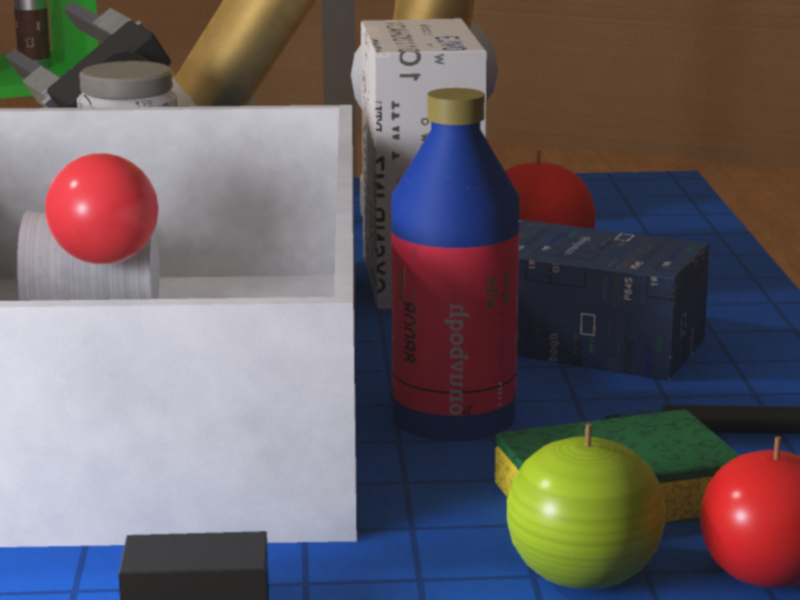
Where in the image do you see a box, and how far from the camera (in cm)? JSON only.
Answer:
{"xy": [610, 299], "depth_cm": 102.0}

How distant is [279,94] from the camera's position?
462.9 centimetres

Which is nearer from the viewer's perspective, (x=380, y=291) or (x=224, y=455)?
(x=224, y=455)

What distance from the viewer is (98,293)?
1071 mm

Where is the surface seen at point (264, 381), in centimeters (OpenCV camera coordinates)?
(-6.2, 3.7, 80.1)

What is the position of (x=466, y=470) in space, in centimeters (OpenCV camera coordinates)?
(3.4, 8.8, 90.4)

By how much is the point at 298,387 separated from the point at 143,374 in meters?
0.07

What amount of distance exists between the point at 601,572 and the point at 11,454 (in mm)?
277

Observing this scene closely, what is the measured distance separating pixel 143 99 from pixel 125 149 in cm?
7.1

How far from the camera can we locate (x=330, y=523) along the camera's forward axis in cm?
82.6

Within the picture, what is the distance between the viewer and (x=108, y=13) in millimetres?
1523

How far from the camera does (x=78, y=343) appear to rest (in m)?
0.79

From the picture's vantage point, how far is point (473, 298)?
91.4 centimetres

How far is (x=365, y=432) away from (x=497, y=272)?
11.7 centimetres

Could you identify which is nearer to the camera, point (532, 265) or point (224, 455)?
point (224, 455)

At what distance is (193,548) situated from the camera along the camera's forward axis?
2.432 feet

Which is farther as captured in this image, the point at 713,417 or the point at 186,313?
the point at 713,417

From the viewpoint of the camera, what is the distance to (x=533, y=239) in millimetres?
1071
